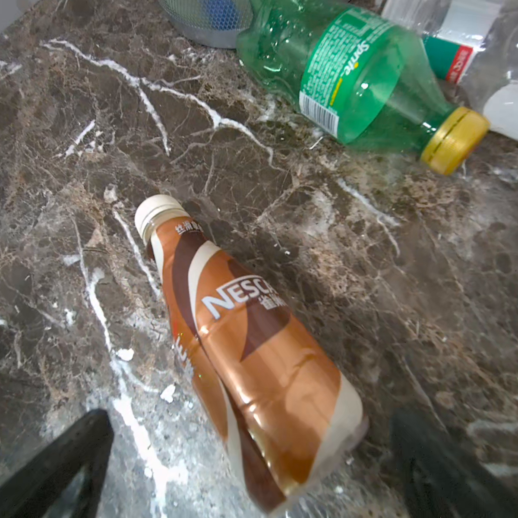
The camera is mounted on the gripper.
Reading the picture downward from its upper edge, which comes last, the brown bottle at (283, 405) or the marble?

the brown bottle

If this photo were turned upside down, which would then appear higher in it: the brown bottle at (283, 405) or the marble?

the brown bottle

If the marble were pushed sideways toward the image's middle, would it go right or left?

left

If a background remover erased everything farther away than the nearer of the marble and the brown bottle at (283, 405), would the marble survive?

no

In the camera image, which way does the gripper travel when it goes straight from the green bottle at (321, 51) over to the marble: left or right?

right

If a grayscale depth render shows close things white and distant things black, which would be blacker, the green bottle at (321, 51) or the brown bottle at (283, 405)?

the green bottle

